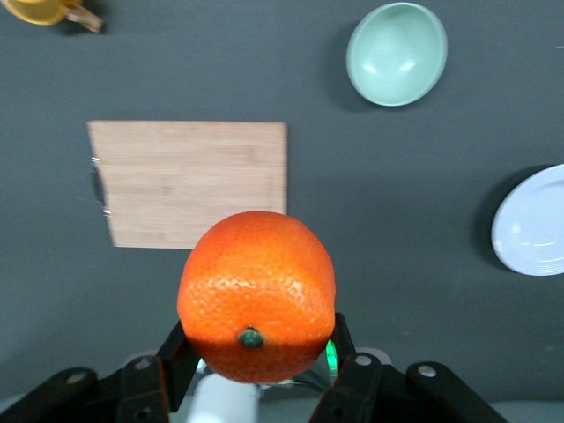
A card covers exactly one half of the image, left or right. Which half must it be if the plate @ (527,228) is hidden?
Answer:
Right.
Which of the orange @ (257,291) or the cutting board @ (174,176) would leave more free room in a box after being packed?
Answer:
The orange.
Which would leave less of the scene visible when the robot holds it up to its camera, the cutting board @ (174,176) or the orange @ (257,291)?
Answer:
The cutting board.
